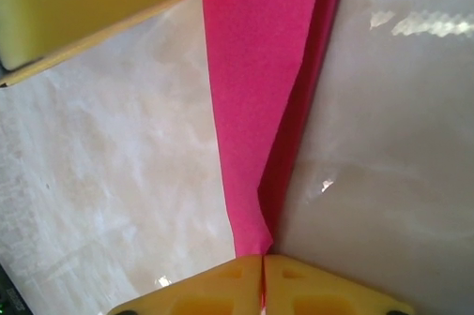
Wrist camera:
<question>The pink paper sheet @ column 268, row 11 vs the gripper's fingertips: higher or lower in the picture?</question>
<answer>higher</answer>
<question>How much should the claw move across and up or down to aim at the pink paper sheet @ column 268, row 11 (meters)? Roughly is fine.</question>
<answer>0.00 m to the right / 0.06 m up</answer>
